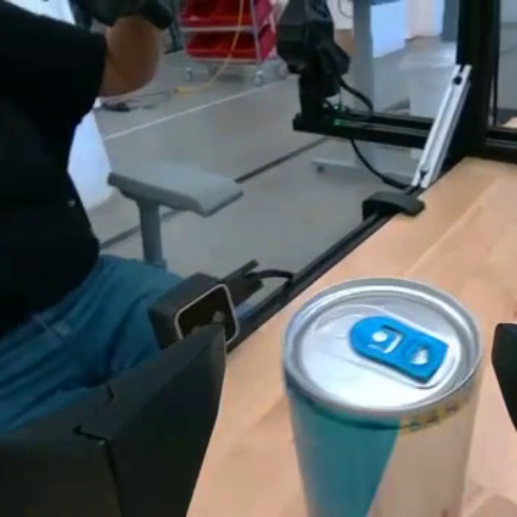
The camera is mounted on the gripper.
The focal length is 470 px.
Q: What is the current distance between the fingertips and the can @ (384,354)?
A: approx. 0.010 meters
